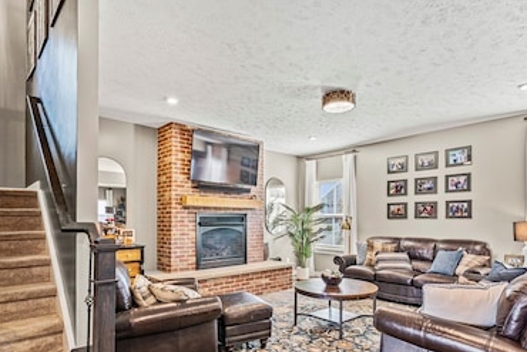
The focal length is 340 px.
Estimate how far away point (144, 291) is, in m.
2.723
